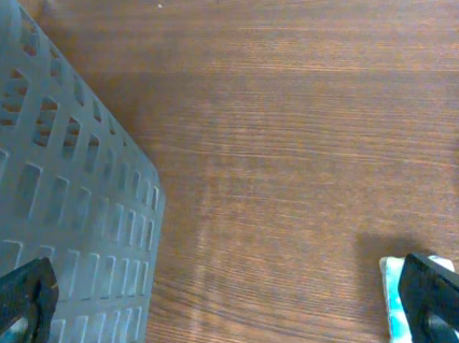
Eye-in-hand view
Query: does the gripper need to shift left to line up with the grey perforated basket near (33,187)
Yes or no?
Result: yes
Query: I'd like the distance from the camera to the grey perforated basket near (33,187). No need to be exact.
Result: Estimated at 165 mm.
